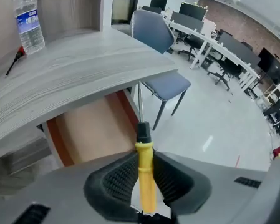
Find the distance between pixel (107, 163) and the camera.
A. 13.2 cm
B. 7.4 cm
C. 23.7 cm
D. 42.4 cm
B
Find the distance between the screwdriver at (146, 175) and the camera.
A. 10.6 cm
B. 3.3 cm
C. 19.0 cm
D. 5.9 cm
A
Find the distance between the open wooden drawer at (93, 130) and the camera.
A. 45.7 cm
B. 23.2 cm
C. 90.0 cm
B
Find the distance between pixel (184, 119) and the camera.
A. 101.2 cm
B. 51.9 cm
A
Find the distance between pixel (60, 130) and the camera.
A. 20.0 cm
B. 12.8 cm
A
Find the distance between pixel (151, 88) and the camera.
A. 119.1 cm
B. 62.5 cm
B
